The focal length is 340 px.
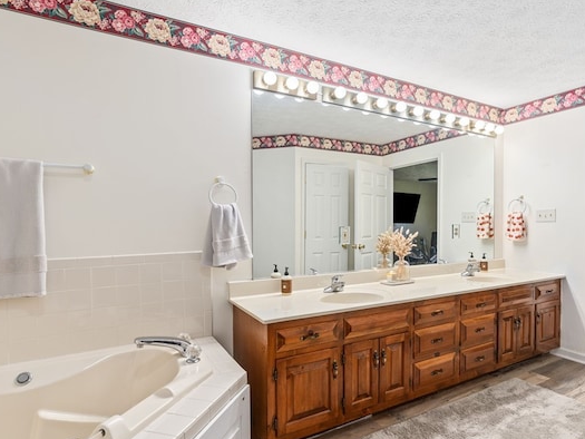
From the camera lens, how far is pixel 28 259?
1.72 m

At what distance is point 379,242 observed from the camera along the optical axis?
109 inches

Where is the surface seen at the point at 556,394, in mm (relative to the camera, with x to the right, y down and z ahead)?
(1907, 1265, 2359)

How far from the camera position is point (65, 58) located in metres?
1.87

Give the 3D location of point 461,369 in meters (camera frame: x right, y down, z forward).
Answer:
(1.25, 1.11, 2.45)

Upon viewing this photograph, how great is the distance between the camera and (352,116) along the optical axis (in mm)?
2693

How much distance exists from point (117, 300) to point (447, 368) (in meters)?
2.21

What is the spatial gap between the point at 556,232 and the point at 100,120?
12.4 feet

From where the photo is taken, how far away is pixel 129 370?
5.99ft

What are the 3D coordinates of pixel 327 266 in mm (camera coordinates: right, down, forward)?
(265, 357, 2554)

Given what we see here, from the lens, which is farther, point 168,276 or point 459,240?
point 459,240

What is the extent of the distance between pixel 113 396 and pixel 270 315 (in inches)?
34.9

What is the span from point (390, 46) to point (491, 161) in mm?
1953

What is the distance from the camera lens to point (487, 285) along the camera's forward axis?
2572 mm

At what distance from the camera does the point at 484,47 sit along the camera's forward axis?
2288 millimetres

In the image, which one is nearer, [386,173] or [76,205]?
[76,205]

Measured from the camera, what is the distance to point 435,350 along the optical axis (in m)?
2.31

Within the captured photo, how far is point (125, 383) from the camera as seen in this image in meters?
1.80

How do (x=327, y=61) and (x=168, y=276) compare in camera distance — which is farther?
(x=327, y=61)

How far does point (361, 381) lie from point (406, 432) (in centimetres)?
39

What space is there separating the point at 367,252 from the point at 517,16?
179 cm

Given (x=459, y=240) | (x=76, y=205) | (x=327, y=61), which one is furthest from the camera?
(x=459, y=240)

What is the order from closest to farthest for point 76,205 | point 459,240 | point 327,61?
point 76,205, point 327,61, point 459,240
